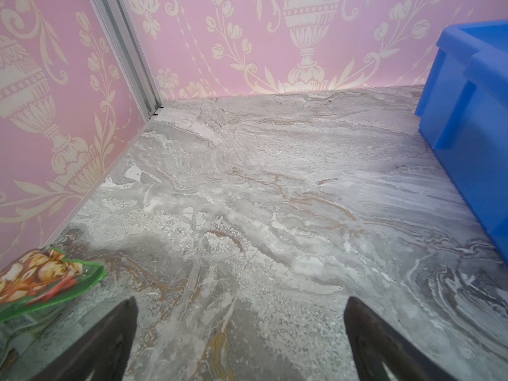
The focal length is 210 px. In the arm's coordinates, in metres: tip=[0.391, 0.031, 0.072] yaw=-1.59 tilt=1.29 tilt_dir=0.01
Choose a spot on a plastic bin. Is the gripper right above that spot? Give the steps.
Plastic bin: pixel (482, 105)
Where the gripper would land: (249, 348)
Gap right in the image ≈ 0.192 m
Gap up in the image ≈ 0.125 m
Image right, in the arm's axes = (cos(yaw), sin(yaw)) = (cos(-1.59), sin(-1.59)) = (-0.019, -1.000)
Image up, in the arm's axes = (-sin(yaw), cos(yaw)) = (1.000, -0.019)
Move = gap right × image right + gap up × image up = 0.192 × (-0.019, -1.000) + 0.125 × (1.000, -0.019) = (0.121, -0.194) m
New position = tip + move = (0.391, 0.031) + (0.121, -0.194) = (0.512, -0.163) m
Distance to move = √(0.121² + (-0.194)²) = 0.229 m
Lined up (within 0.02 m)? 0.229 ≥ 0.02, so no
